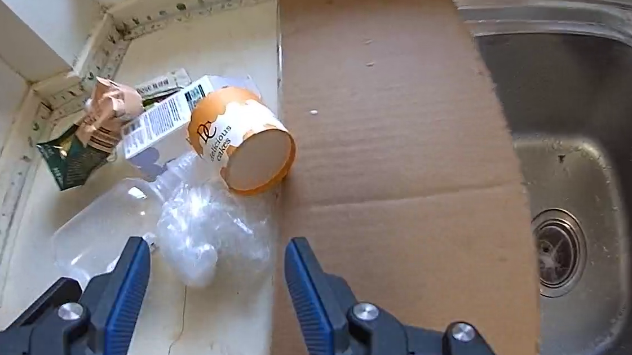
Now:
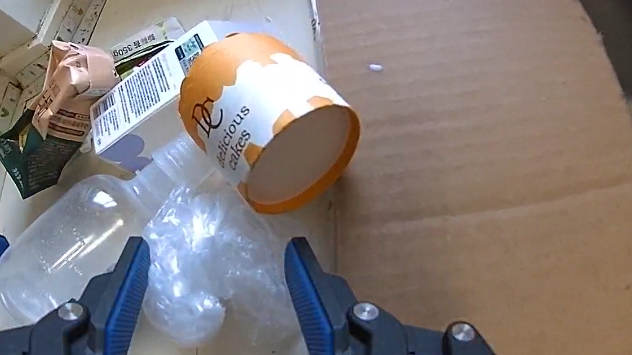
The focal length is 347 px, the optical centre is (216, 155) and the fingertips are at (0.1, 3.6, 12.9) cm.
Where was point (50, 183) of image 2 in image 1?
[81, 181]
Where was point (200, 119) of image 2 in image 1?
[201, 133]
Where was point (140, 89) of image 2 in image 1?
[159, 118]
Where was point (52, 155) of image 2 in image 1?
[86, 160]
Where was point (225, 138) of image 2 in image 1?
[215, 143]
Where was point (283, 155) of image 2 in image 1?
[249, 156]
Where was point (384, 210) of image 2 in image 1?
[309, 199]
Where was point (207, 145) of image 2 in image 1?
[204, 148]
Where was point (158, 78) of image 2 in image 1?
[172, 111]
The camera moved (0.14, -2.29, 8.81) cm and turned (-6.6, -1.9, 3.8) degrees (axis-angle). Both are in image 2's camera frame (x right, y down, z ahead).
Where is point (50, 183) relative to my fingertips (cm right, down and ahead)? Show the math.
In image 1: (81, 181)
Lens distortion: too large to triangulate
Depth ≈ 23.4 cm
Right of the camera ≈ -12.2 cm
Down from the camera ≈ 2.1 cm
From the fingertips = (right, down, depth) - fingertips = (-12.2, 2.1, 23.4) - (0.1, 3.6, 12.9) = (-12.3, -1.5, 10.5) cm
Is that point where the fingertips would close? no
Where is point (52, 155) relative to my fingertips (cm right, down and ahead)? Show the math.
In image 1: (86, 160)
Lens distortion: too large to triangulate
Depth ≈ 21.4 cm
Right of the camera ≈ -11.0 cm
Down from the camera ≈ 0.0 cm
From the fingertips = (right, down, depth) - fingertips = (-11.0, 0.0, 21.4) - (0.1, 3.6, 12.9) = (-11.1, -3.6, 8.5) cm
Is that point where the fingertips would close? no
